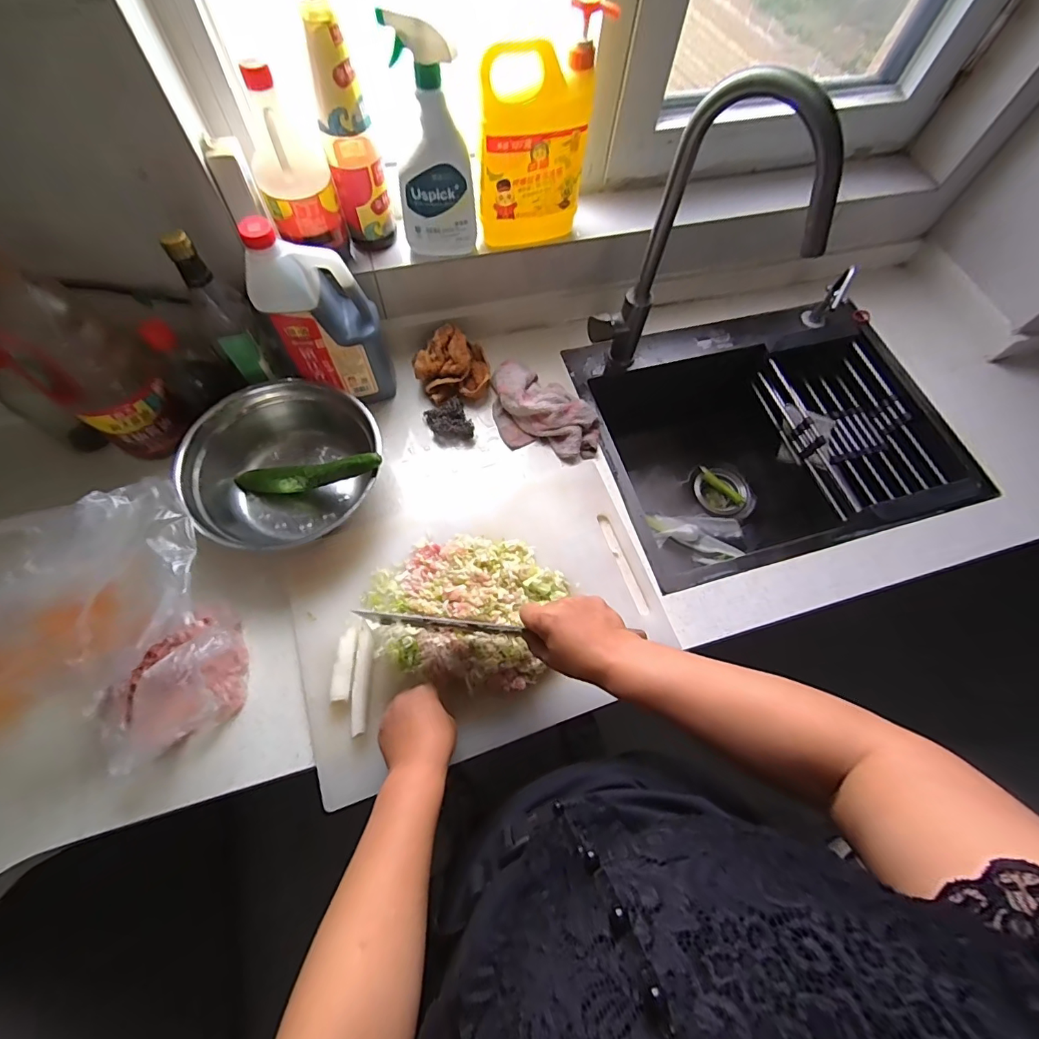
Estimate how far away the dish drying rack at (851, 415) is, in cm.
87.1
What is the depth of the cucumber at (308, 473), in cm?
64.8
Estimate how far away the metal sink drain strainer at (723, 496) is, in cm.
102.4
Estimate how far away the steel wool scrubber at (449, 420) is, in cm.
74.1
